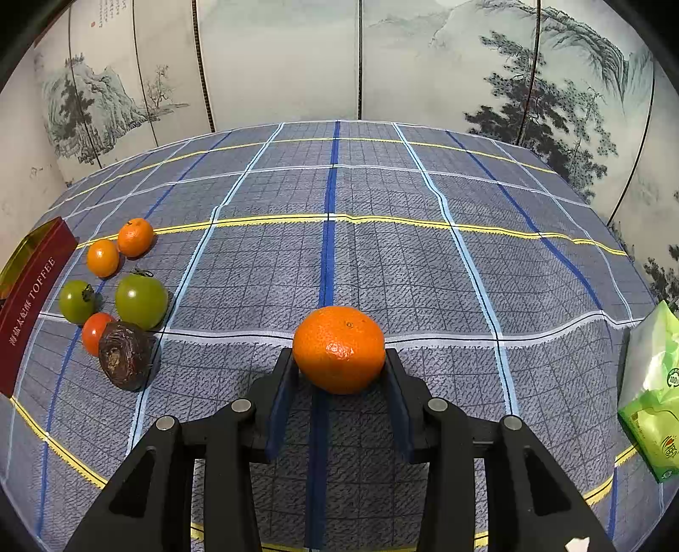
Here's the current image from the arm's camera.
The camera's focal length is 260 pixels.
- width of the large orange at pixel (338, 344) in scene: 1.5 inches
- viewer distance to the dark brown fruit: 4.0 inches
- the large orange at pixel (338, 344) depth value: 3.9 inches
